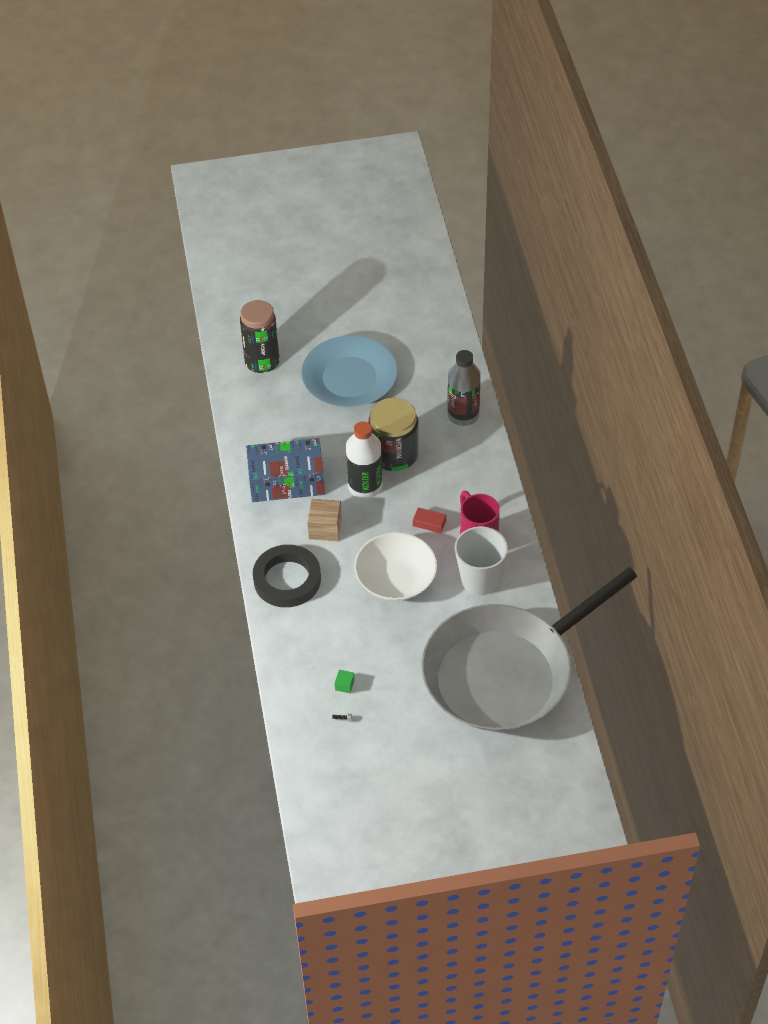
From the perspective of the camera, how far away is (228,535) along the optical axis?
4.151 m

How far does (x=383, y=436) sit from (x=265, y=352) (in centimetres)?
31.8

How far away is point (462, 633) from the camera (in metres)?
3.094

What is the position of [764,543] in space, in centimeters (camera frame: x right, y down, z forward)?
(83.3, 6.9, 410.8)

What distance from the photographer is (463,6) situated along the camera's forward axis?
5.274 m

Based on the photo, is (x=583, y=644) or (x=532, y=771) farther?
(x=583, y=644)

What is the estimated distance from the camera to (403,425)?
3246 mm

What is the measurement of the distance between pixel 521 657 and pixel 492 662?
49mm

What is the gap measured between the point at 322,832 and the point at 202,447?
158.9 cm

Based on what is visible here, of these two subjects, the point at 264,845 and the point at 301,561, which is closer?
the point at 301,561

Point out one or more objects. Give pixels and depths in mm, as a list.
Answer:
- bottle (364, 462): 3208 mm
- pan (504, 661): 3070 mm

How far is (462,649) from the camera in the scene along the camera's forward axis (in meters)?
3.086

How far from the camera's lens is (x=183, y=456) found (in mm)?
4292

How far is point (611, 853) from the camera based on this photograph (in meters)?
2.446

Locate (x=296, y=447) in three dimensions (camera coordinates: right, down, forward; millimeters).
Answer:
(-153, -113, 3279)

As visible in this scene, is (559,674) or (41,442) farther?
(41,442)

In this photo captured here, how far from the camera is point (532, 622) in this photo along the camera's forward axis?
3080 millimetres

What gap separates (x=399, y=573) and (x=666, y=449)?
1.806 feet
